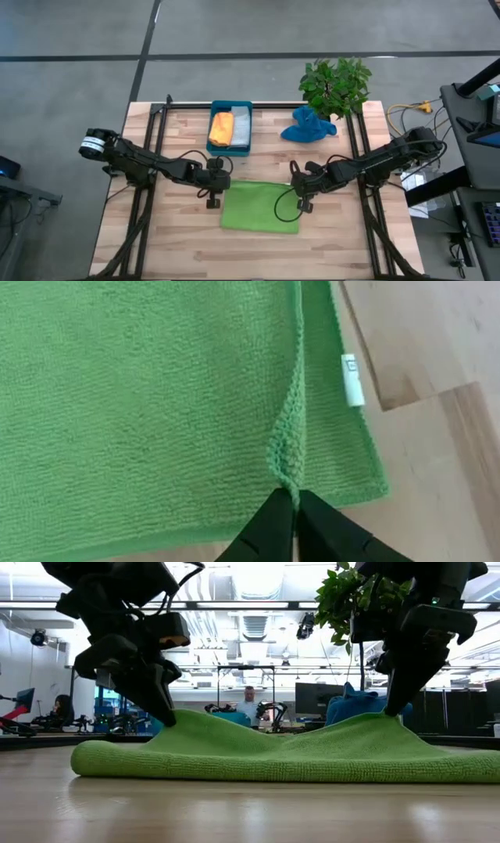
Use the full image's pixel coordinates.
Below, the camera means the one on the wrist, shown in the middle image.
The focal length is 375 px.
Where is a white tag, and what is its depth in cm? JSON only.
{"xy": [351, 381], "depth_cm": 16.1}
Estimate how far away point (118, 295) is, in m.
0.166
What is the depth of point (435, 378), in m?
0.163
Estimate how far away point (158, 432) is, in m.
0.163
